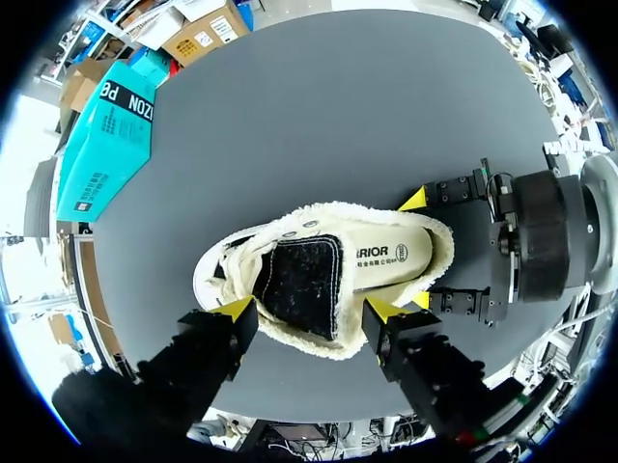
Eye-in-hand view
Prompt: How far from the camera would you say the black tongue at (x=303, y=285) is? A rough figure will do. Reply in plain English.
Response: From the lens, the black tongue at (x=303, y=285) is about 5 in away.

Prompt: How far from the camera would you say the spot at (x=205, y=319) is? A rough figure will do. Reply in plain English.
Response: From the lens, the spot at (x=205, y=319) is about 3 in away.

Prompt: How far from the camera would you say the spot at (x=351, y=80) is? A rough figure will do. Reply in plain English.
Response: From the lens, the spot at (x=351, y=80) is about 8 in away.

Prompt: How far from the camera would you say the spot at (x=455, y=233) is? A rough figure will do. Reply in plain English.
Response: From the lens, the spot at (x=455, y=233) is about 7 in away.

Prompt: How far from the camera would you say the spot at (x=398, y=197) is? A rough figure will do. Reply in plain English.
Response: From the lens, the spot at (x=398, y=197) is about 8 in away.

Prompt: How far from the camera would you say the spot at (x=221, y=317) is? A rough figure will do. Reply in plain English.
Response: From the lens, the spot at (x=221, y=317) is about 3 in away.

